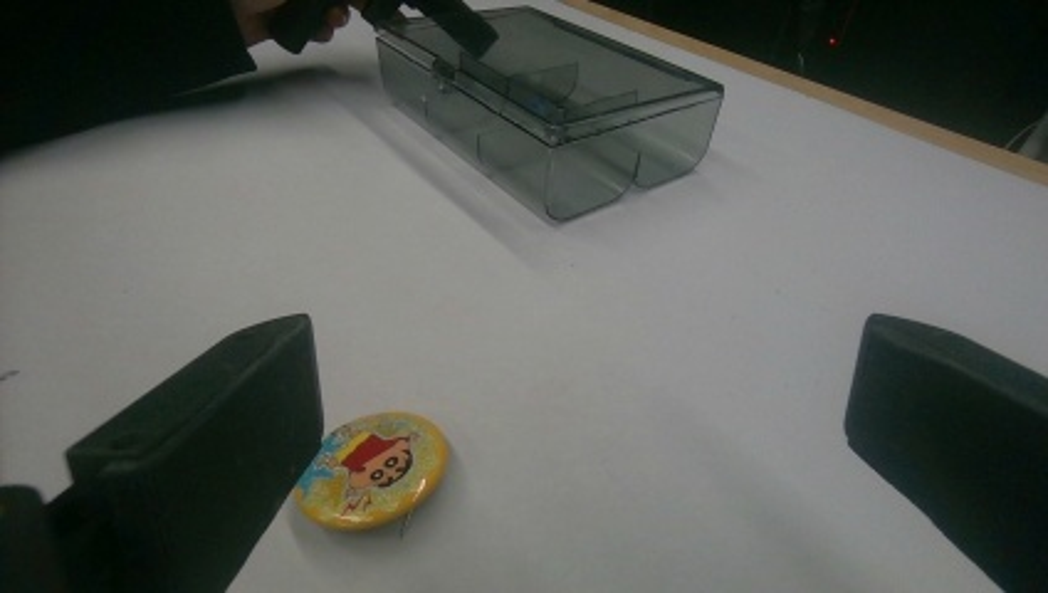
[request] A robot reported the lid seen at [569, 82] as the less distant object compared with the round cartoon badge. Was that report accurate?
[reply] no
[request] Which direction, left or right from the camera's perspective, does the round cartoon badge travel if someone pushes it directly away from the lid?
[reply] left
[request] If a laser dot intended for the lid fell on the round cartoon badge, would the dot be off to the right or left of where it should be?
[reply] left
